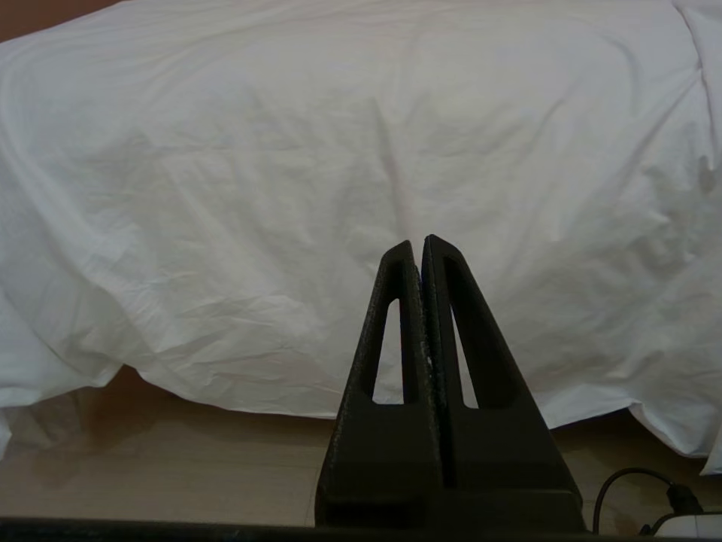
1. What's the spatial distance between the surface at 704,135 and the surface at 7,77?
0.759 metres
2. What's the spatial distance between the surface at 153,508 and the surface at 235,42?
0.705 metres
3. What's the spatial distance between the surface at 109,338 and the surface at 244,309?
0.182 metres
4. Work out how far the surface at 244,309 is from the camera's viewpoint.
0.547 metres
